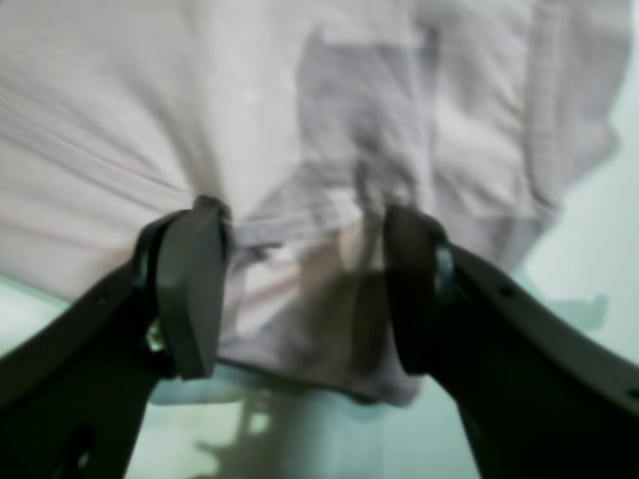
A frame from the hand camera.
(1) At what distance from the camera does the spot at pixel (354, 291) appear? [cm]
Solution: 11.5 centimeters
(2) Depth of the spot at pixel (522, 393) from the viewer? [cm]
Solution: 6.6 centimeters
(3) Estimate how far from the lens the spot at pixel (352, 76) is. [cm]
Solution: 11.9 centimeters
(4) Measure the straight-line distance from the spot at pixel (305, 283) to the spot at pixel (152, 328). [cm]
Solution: 4.4 centimeters
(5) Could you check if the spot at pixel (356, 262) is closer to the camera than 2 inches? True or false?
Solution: false
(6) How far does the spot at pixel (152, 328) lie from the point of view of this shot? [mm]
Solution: 84 millimeters
